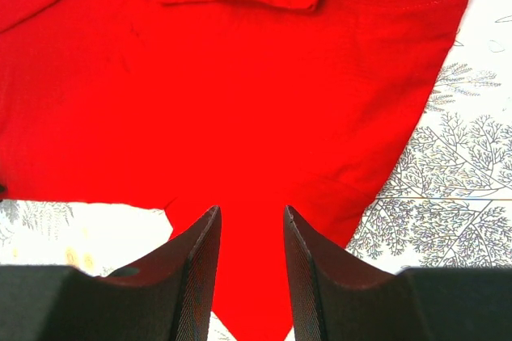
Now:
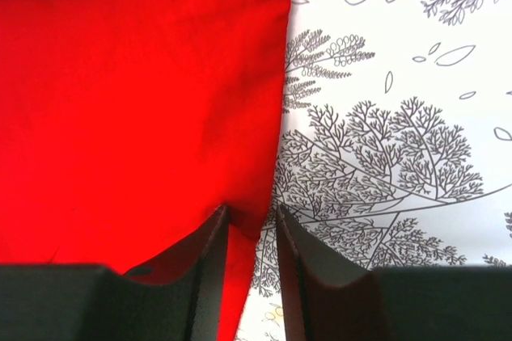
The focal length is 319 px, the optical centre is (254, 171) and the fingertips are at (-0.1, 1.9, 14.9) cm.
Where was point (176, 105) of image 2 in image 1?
[345, 93]
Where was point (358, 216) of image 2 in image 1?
[458, 198]
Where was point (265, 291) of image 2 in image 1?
[358, 253]
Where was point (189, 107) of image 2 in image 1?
[355, 96]
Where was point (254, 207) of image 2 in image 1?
[373, 180]
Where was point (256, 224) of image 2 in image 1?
[371, 193]
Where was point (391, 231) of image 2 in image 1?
[482, 215]
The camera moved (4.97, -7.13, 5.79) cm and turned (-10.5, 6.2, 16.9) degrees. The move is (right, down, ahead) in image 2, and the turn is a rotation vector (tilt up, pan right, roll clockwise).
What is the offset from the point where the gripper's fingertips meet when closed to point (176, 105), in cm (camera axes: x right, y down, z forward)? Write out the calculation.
Match in image 1: (345, 93)
Lens distortion: small
With the camera's turn undone = (345, 93) rotated by (10.5, -6.2, -16.9) degrees = (278, 11)
Parallax in x = 278 - 176 = 102 px
Pixels from centre = 278 - 254 = 24 px
Depth = (focal length · move right - pixels from centre · move ahead) / parallax = (319 · 4.97 - 24 · 5.79) / 102 = (1585.43 - 138.96) / 102 = 1446.47 / 102 = 14.2 cm
Right of the camera = (x - centre x) · depth / focal length = (176 - 254) · 14.2 / 319 = -3.5 cm
Down from the camera = (y - centre y) · depth / focal length = (105 - 171) · 14.2 / 319 = -2.9 cm
Offset = (right, down, depth) - fingertips = (-3.5, -2.9, 14.2) - (-0.1, 1.9, 14.9) = (-3.4, -4.8, -0.7) cm
Between the fingers? no
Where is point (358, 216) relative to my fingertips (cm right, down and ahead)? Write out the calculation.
Match in image 1: (458, 198)
Lens distortion: small
With the camera's turn undone = (458, 198) rotated by (10.5, -6.2, -16.9) degrees = (406, 87)
Parallax in y = 87 - 216 = -129 px
Pixels from centre = 87 - 171 = -84 px
Depth = (focal length · move down - pixels from centre · move ahead) / parallax = (319 · (-7.13) - (-84) · 5.79) / (-129) = (-2274.47 - (-486.36)) / (-129) = -1788.11 / (-129) = 13.9 cm
Right of the camera = (x - centre x) · depth / focal length = (358 - 254) · 13.9 / 319 = 4.5 cm
Down from the camera = (y - centre y) · depth / focal length = (216 - 171) · 13.9 / 319 = 2.0 cm
Offset = (right, down, depth) - fingertips = (4.5, 2.0, 13.9) - (-0.1, 1.9, 14.9) = (4.6, 0.1, -1.0) cm
Between the fingers? maybe
